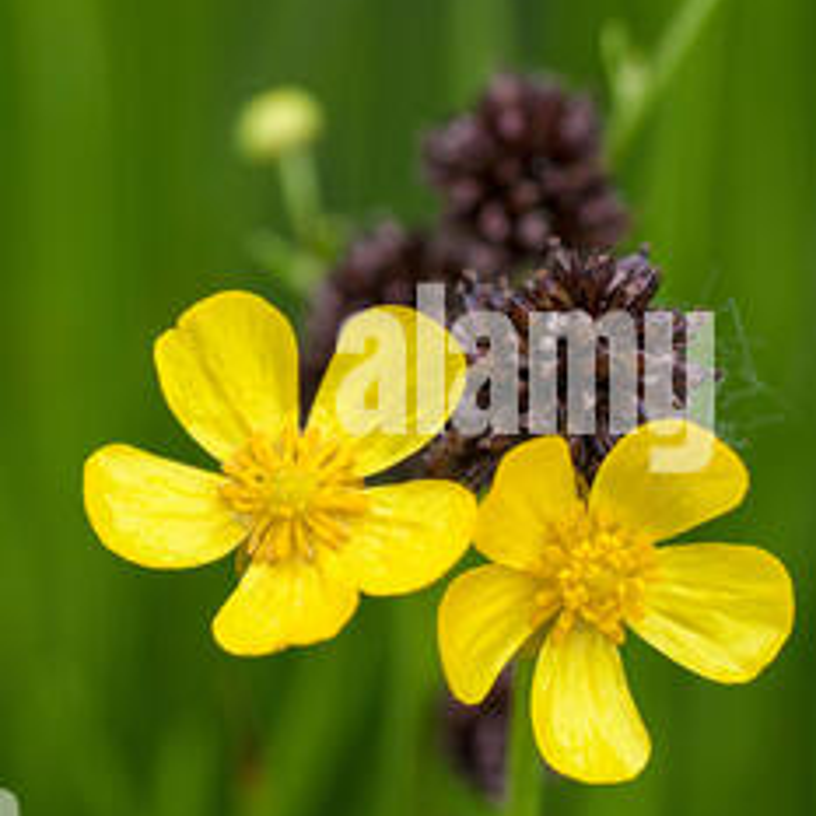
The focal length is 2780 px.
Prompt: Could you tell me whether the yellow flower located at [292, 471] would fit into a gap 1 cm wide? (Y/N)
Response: N

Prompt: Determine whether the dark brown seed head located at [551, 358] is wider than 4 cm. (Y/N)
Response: N

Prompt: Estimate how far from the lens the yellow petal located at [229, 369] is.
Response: The camera is 16.0 cm from the yellow petal located at [229, 369].

